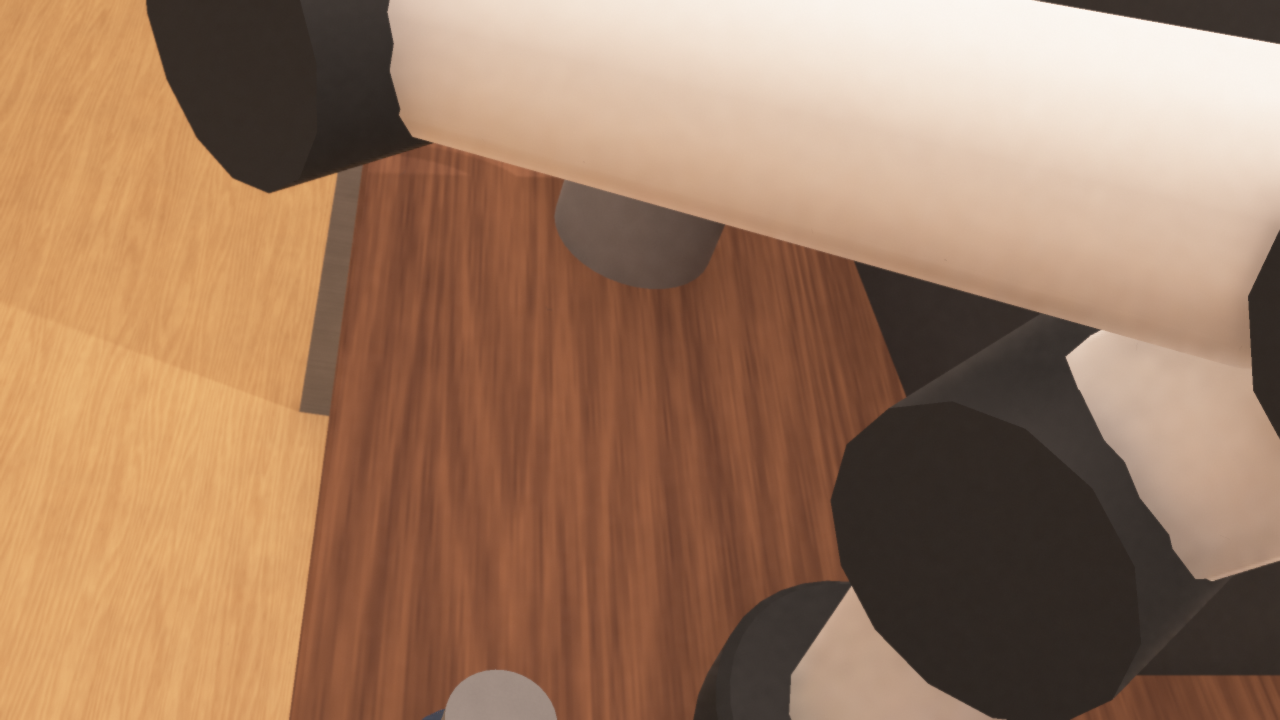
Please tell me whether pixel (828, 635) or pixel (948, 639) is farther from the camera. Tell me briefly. The farther one is pixel (828, 635).
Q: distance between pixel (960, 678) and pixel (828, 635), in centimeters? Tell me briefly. I get 8.4 cm.
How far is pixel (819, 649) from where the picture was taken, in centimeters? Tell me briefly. 47.0 cm from the camera.
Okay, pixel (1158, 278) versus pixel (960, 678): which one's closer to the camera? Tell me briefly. Pixel (1158, 278) sits closer.
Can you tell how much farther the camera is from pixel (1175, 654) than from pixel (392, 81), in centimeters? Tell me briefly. by 18.5 cm
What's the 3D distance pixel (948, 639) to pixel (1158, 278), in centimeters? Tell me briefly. Straight line: 13.1 cm.
